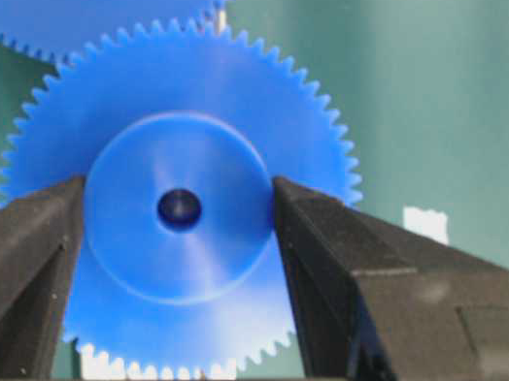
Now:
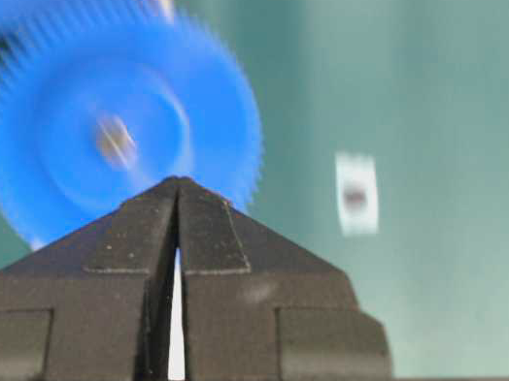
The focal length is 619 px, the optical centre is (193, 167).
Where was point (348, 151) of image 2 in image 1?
[419, 206]
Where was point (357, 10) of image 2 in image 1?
[436, 43]
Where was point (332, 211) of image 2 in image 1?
hidden
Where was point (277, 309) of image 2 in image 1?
on the gripper
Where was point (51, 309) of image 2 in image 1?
on the gripper
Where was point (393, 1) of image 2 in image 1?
[477, 35]
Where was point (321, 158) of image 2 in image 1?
[387, 210]
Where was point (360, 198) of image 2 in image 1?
hidden
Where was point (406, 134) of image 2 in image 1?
[485, 187]
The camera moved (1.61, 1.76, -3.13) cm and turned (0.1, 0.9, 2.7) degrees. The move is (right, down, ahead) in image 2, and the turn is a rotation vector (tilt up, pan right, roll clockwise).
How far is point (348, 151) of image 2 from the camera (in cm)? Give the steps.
Same point in image 1: (419, 206)
Lens distortion: small
Without the rotation = (419, 206) rotated by (-0.1, -0.9, -2.7) degrees = (410, 196)
Shift in x = 410 − 348 = 62 px
Pixels from centre = 410 − 193 = 217 px
Depth = (focal length × move right − pixels from centre × move ahead) / shift = (619 × 1.61 − 217 × (-3.13)) / 62 = (996.59 − (-679.21)) / 62 = 1675.8 / 62 = 27.0 cm
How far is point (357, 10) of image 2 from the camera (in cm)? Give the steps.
Same point in image 1: (436, 43)
Lens distortion: small
Without the rotation = (436, 43) rotated by (-0.1, -0.9, -2.7) degrees = (419, 34)
Shift in x = 419 − 357 = 62 px
Pixels from centre = 419 − 193 = 226 px
Depth = (focal length × move right − pixels from centre × move ahead) / shift = (619 × 1.61 − 226 × (-3.13)) / 62 = (996.59 − (-707.38)) / 62 = 1703.97 / 62 = 27.5 cm
